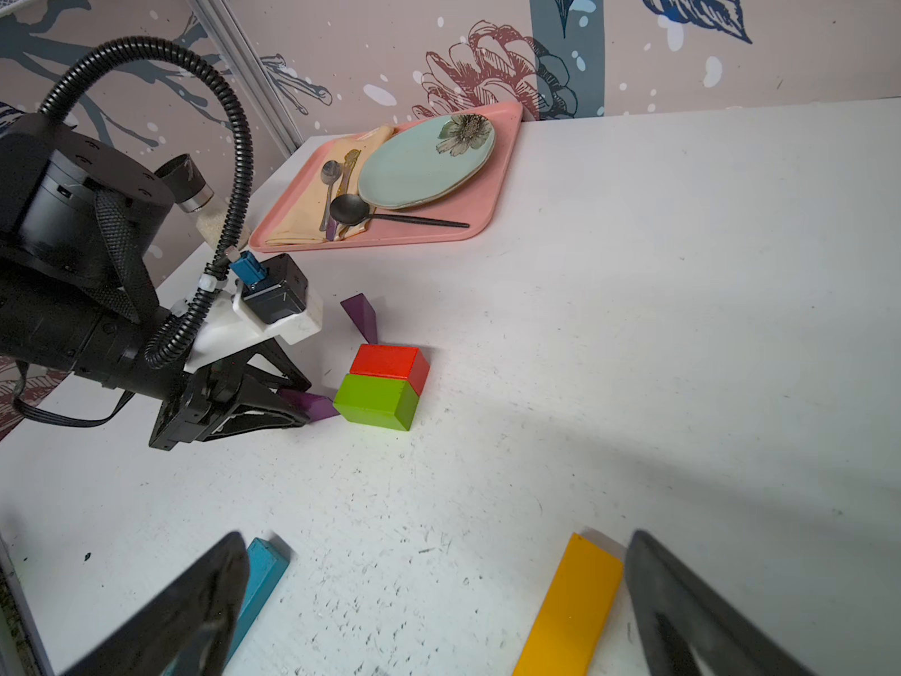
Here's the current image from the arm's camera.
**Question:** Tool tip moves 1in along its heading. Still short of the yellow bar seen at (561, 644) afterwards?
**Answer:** yes

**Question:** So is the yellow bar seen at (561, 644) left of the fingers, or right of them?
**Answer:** right

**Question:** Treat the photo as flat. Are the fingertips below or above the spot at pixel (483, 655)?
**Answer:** above

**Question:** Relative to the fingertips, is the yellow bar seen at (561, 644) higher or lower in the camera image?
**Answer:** lower

